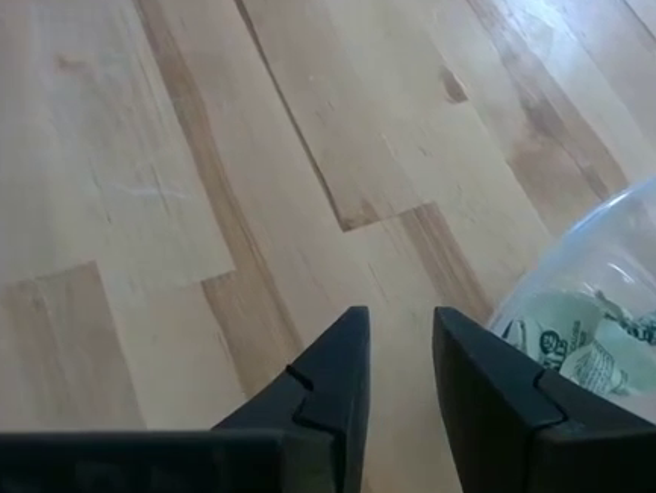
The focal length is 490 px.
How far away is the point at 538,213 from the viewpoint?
0.703ft

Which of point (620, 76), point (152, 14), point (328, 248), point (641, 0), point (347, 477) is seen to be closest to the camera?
point (347, 477)

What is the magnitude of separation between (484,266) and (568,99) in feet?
0.371

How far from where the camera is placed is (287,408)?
65 mm

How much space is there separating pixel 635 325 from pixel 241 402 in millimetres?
153

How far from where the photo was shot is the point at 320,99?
0.220 meters

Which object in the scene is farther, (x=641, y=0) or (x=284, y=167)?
(x=641, y=0)

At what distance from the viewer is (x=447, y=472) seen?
164 millimetres

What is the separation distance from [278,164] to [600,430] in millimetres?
165

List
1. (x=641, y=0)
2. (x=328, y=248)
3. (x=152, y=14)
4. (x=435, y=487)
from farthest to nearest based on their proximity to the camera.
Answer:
(x=641, y=0)
(x=152, y=14)
(x=328, y=248)
(x=435, y=487)

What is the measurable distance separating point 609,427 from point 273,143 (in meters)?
0.172

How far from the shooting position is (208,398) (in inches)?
6.45

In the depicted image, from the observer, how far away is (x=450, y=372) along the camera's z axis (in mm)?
95

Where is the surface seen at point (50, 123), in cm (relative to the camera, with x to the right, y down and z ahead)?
(-10.5, -4.7, 19.5)

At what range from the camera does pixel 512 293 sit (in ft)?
0.638

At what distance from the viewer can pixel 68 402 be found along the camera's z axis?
15.7 cm

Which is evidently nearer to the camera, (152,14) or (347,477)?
(347,477)

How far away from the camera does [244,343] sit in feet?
0.566

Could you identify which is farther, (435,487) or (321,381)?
(435,487)

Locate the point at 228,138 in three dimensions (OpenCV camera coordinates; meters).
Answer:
(-0.040, -0.044, 0.205)

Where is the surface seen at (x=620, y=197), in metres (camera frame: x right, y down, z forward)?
(0.139, -0.023, 0.225)

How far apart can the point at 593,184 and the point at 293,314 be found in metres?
0.155

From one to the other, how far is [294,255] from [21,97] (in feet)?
0.398
